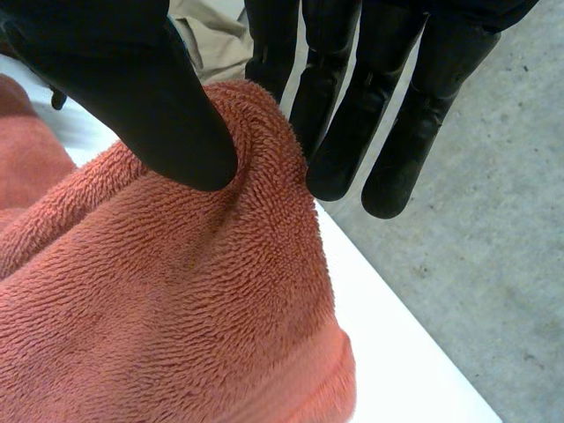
(1) From where this photo was taken, how far away is the spot at (513,353)? No need to be exact. Answer in a sentence.
Solution: The distance from the camera to the spot at (513,353) comes out to 22 inches.
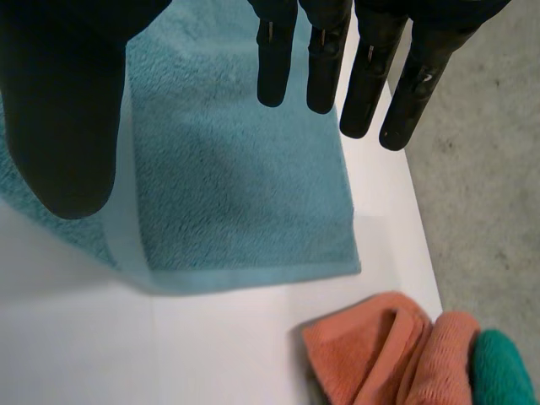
(2) From where this photo was taken, how far away is the towel located at (229,186)? No need to be exact. Answer in a sentence.
Solution: The distance from the camera to the towel located at (229,186) comes out to 10 inches.
